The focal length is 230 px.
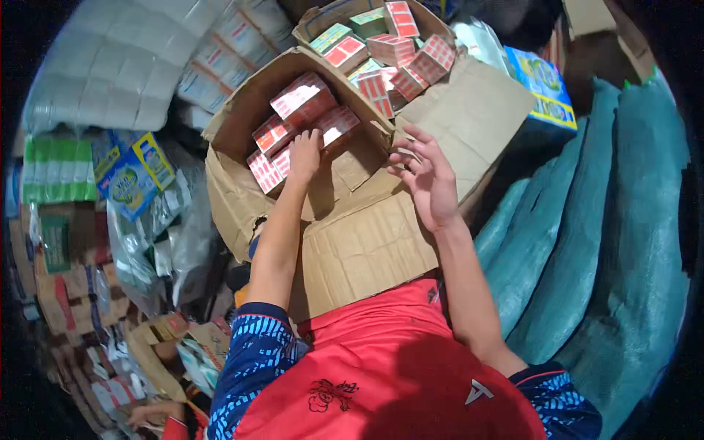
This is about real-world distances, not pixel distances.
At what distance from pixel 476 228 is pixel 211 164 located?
2.724 feet

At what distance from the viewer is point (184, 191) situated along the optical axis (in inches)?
25.55

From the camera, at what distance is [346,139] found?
1.992 feet

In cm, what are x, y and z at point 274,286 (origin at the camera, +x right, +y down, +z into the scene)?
(-10.9, 9.1, 29.6)

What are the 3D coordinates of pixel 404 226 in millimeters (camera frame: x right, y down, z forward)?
(87, 9, 375)

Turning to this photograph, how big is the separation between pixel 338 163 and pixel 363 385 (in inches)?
22.39

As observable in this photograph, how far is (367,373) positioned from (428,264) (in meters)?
0.198

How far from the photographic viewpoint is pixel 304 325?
1.273 ft

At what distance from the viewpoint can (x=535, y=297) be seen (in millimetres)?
337

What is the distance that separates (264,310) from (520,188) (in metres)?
0.814

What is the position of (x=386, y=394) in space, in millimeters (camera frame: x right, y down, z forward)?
(38, 192, 193)

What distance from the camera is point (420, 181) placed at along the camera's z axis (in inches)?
13.19

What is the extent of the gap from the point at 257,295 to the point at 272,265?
51 mm

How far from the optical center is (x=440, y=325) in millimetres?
330

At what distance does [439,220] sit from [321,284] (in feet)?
0.714

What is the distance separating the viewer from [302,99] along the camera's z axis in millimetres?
460

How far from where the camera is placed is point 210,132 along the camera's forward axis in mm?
449

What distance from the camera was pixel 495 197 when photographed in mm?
675
